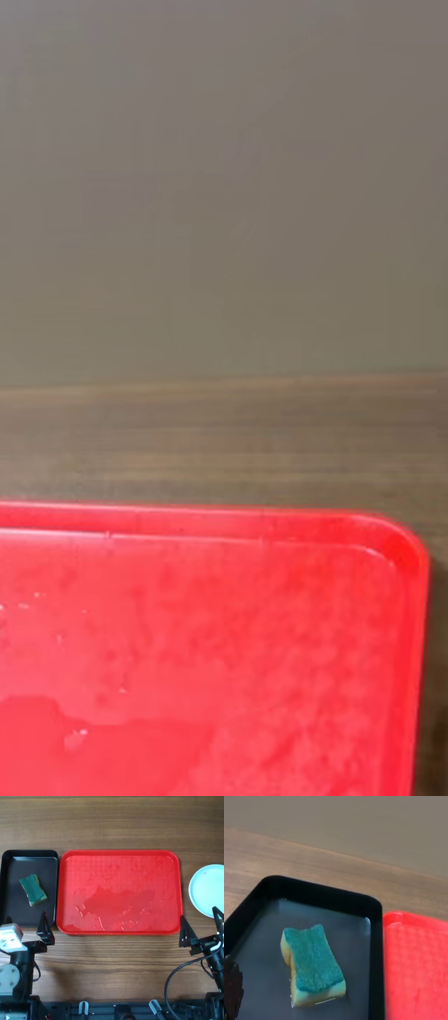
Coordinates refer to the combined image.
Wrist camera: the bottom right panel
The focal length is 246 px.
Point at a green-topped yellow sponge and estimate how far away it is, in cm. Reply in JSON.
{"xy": [313, 966], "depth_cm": 26.6}
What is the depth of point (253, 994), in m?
0.25
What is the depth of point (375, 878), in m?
0.54
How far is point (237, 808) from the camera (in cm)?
56.9
